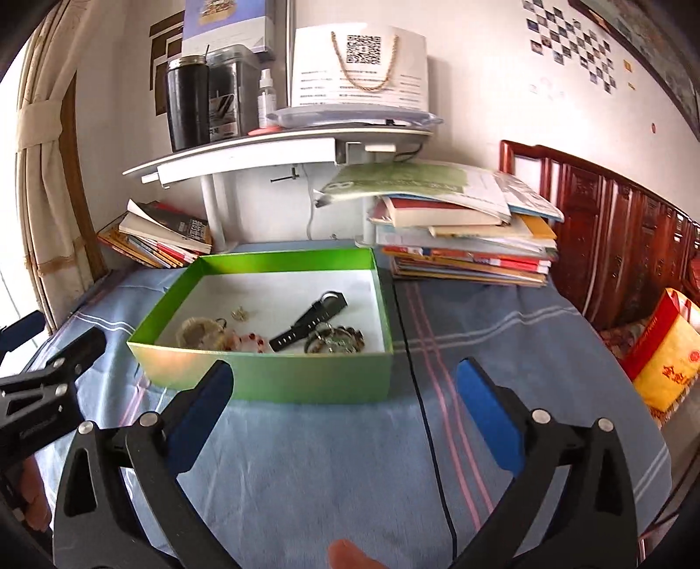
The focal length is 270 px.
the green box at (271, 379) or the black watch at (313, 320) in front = the green box
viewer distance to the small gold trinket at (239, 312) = 36.5 cm
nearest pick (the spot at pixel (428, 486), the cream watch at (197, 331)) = the spot at pixel (428, 486)
